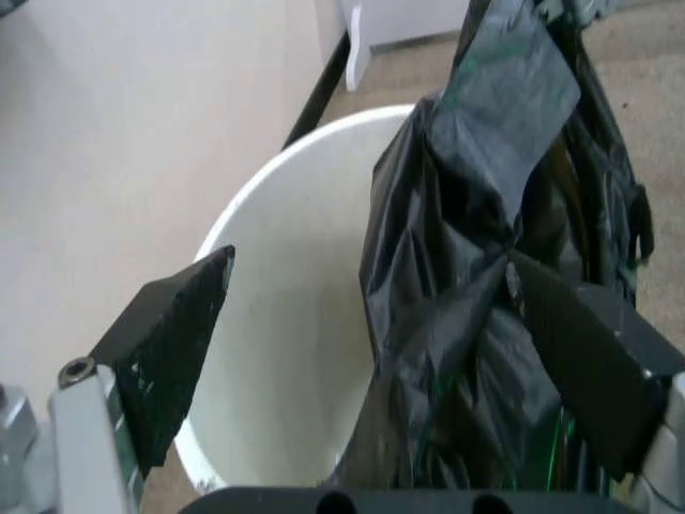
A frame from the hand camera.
**Question:** Nearer to camera: the spot at pixel (629, 346), or the spot at pixel (171, 137)?
(A) the spot at pixel (171, 137)
(B) the spot at pixel (629, 346)
**Answer:** B

**Question:** Nearer to camera: the spot at pixel (172, 77), or the spot at pixel (302, 406)?
(A) the spot at pixel (172, 77)
(B) the spot at pixel (302, 406)
**Answer:** B

**Question:** Nearer to camera: the spot at pixel (69, 226), or the spot at pixel (411, 57)?
(A) the spot at pixel (69, 226)
(B) the spot at pixel (411, 57)
**Answer:** A

**Question:** What depth does the camera see the spot at pixel (463, 64) at?
(A) 0.313 metres
(B) 0.114 metres
(C) 0.189 metres
(D) 0.069 metres
**Answer:** C

